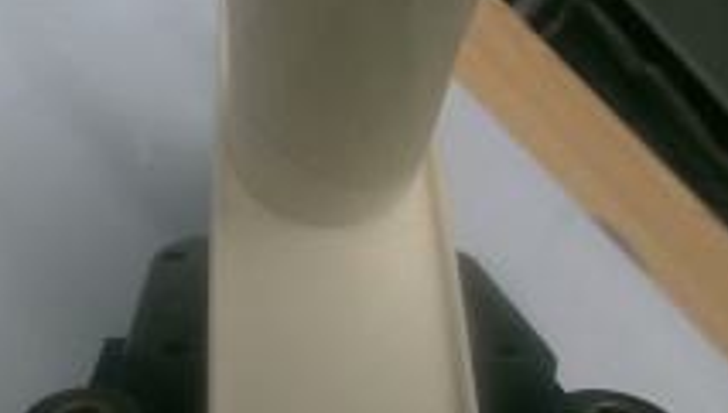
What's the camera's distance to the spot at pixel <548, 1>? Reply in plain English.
By my estimate, the spot at pixel <548, 1> is 1489 millimeters from the camera.

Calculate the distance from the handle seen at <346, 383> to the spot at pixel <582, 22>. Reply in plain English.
The handle seen at <346, 383> and the spot at pixel <582, 22> sit about 1538 millimeters from each other.

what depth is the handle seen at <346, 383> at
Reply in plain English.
The range from the camera to the handle seen at <346, 383> is 79 millimeters.

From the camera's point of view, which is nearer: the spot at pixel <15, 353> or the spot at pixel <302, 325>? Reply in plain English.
Looking at the spot at pixel <15, 353> and the spot at pixel <302, 325>, the camera sits closer to the spot at pixel <302, 325>.

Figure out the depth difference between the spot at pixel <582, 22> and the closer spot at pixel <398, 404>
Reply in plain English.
Along the optical axis, the spot at pixel <582, 22> is offset behind the spot at pixel <398, 404> by 1439 millimeters.

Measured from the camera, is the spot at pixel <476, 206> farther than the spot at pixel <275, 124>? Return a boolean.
true

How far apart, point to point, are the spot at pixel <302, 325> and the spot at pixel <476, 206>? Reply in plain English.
Straight-line distance, the spot at pixel <302, 325> to the spot at pixel <476, 206>: 154 millimeters.

